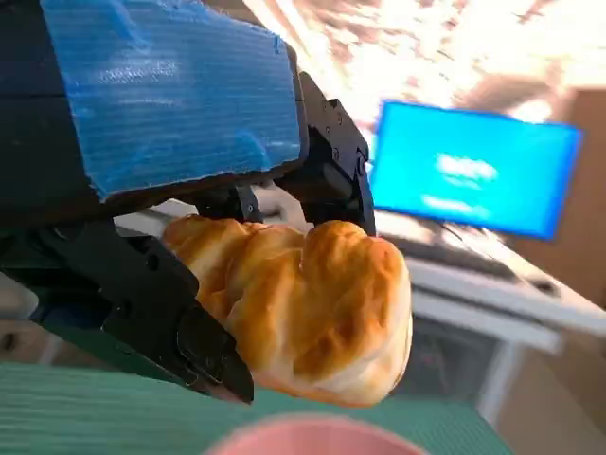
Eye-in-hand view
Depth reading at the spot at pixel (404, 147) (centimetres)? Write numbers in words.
one hundred ten centimetres
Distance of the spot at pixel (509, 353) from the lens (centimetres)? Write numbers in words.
one hundred twenty-one centimetres
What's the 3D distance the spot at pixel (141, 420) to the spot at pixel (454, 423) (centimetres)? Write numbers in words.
thirty-six centimetres
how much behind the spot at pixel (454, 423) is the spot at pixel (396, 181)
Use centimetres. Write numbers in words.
sixty-seven centimetres
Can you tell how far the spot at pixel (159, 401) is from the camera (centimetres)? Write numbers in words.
thirty-eight centimetres
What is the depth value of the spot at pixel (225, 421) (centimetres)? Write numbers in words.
thirty-seven centimetres
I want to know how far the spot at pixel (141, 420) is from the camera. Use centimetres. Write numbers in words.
thirty-five centimetres
